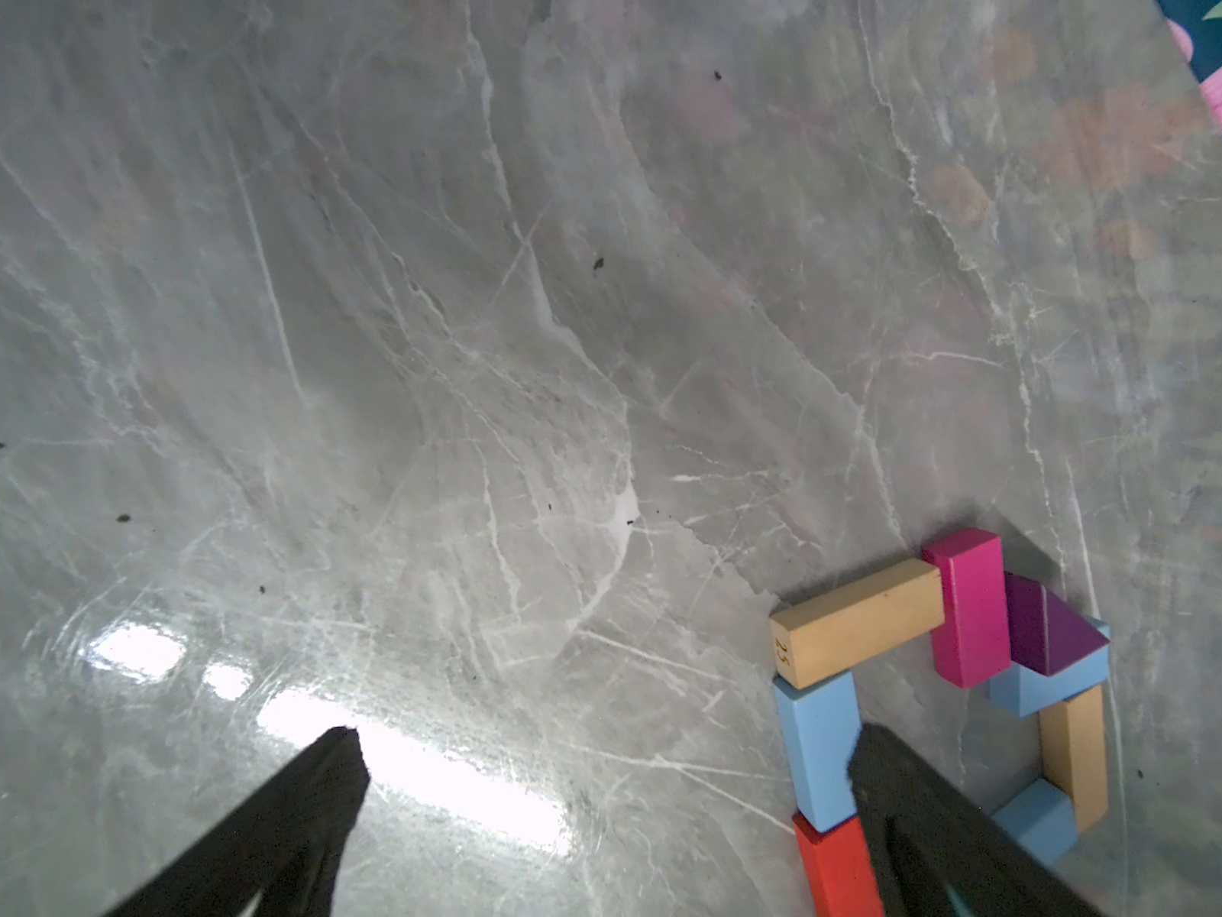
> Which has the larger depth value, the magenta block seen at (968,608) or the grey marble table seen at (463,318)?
the magenta block
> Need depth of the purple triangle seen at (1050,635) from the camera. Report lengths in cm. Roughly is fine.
Approximately 22 cm.
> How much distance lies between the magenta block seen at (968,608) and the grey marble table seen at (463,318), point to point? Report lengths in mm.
Straight line: 233 mm.
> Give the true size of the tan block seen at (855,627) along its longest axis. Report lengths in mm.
I make the tan block seen at (855,627) about 78 mm.
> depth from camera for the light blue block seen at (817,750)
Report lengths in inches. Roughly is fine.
Approximately 8 in.
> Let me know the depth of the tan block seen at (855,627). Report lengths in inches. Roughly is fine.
The camera is 8 in from the tan block seen at (855,627).
